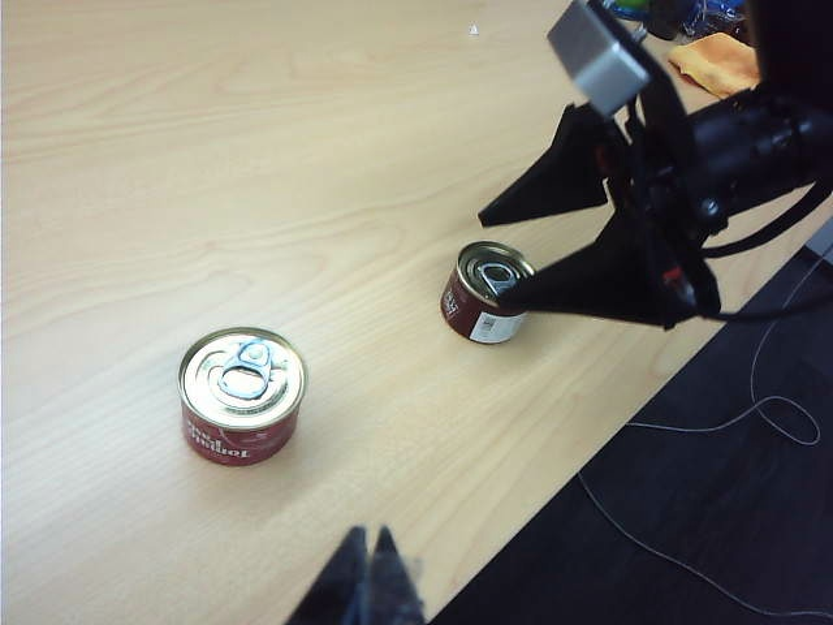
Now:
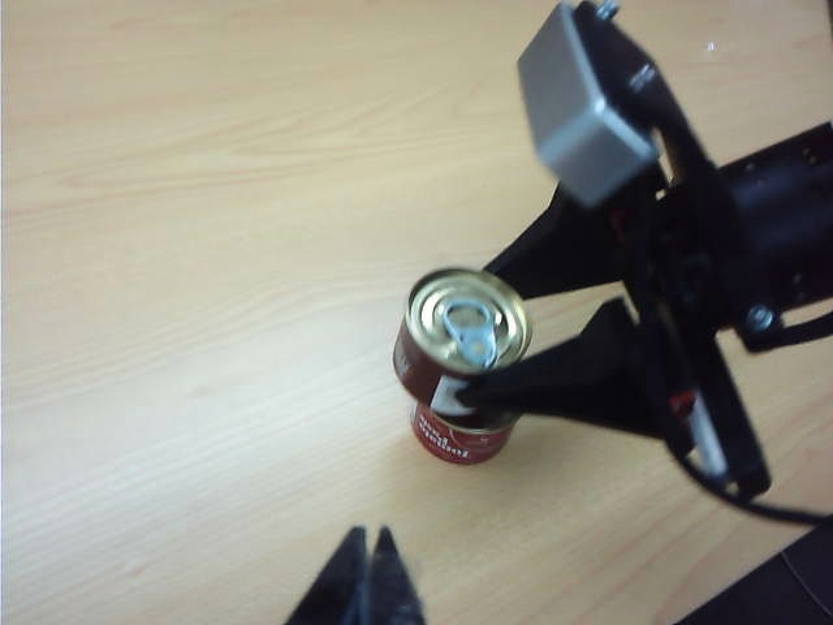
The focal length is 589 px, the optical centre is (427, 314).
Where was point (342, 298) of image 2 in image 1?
[91, 300]
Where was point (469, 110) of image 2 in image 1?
[235, 87]
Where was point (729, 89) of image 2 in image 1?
[492, 70]
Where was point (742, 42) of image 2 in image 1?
[502, 26]
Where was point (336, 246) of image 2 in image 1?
[80, 241]
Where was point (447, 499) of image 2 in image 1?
[230, 504]
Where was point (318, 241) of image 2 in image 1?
[55, 237]
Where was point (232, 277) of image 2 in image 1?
out of view
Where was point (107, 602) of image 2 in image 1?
out of view
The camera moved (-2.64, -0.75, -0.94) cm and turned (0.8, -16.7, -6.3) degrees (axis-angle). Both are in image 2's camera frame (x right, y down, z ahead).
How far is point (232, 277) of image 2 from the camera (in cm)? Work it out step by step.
Same point in image 1: out of view, so can't triangulate
Depth ~ 35.7 cm
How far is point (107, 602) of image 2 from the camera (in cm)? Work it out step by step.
Same point in image 1: out of view, so can't triangulate
Depth ~ 24.0 cm
